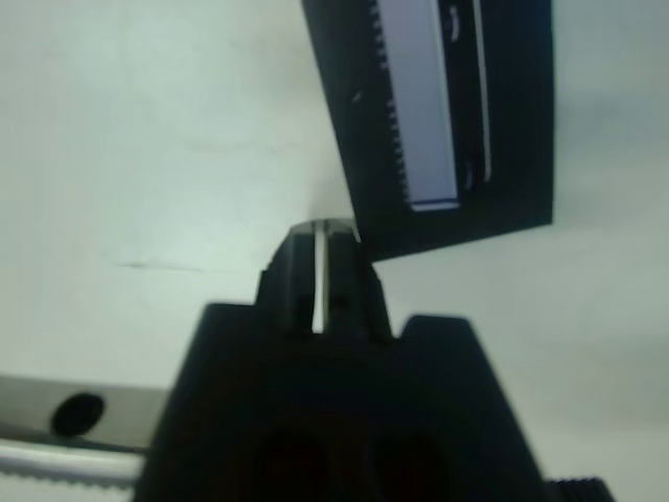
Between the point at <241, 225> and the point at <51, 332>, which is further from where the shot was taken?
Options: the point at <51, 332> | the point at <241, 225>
the point at <51, 332>

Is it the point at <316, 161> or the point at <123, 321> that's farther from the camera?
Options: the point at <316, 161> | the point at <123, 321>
the point at <123, 321>

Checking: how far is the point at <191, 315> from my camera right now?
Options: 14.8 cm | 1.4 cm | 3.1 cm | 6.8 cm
14.8 cm

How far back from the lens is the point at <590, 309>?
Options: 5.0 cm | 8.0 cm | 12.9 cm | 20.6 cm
12.9 cm

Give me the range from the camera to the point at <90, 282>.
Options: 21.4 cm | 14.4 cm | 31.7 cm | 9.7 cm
14.4 cm

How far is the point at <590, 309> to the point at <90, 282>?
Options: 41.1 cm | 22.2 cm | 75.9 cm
22.2 cm

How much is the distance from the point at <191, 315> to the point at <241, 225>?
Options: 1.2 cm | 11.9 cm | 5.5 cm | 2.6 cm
5.5 cm

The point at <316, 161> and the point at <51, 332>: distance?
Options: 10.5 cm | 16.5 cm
16.5 cm

